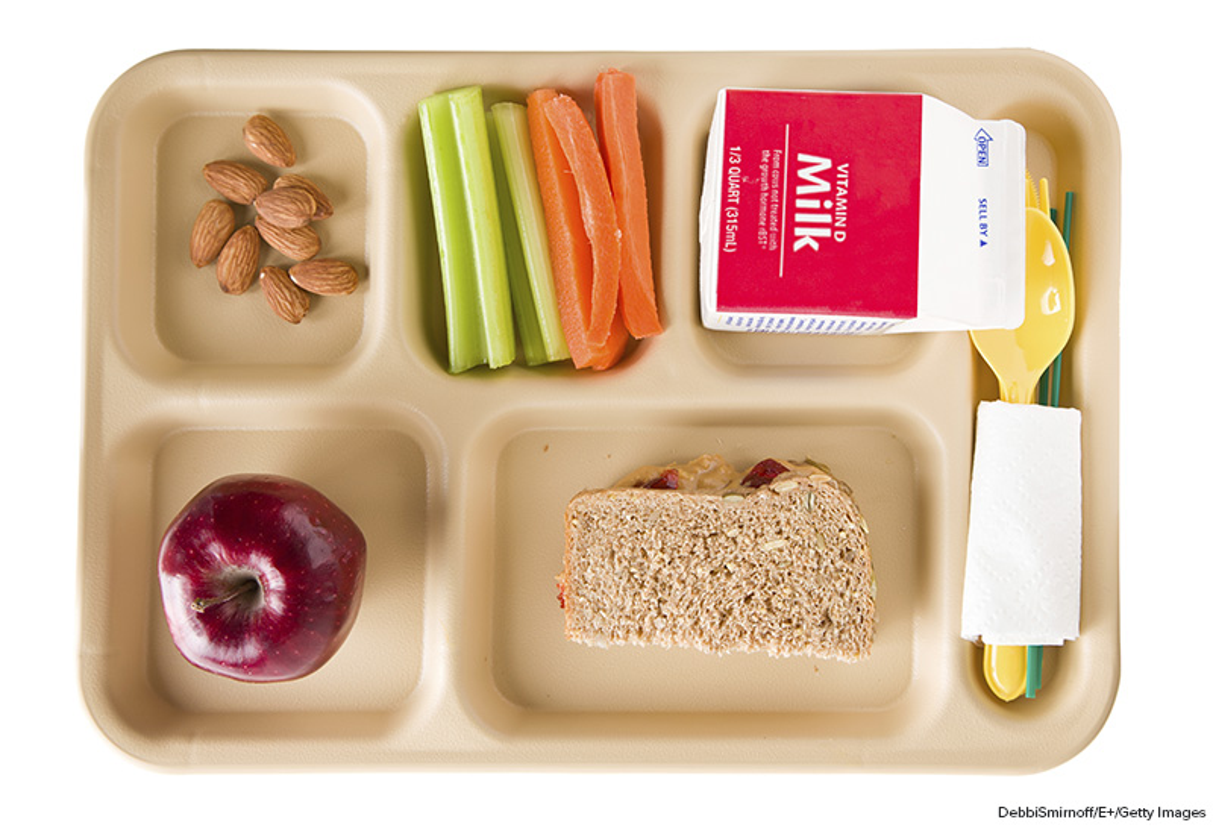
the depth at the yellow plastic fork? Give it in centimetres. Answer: The depth is 38.4 cm.
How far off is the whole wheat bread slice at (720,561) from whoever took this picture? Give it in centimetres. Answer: Roughly 38.1 cm.
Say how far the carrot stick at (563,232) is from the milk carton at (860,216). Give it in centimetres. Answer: Around 9.9 cm, point to point.
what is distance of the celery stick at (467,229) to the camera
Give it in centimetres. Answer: It's roughly 39.1 cm from the lens.
